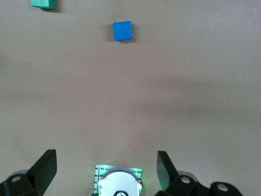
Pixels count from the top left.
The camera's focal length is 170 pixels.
Would you say the blue block at x=122, y=30 is left or right of the gripper?
Answer:
right
In the direction the gripper is pointing, how far off is the blue block at x=122, y=30? In centimetres, please.
Answer:
around 34.5 cm
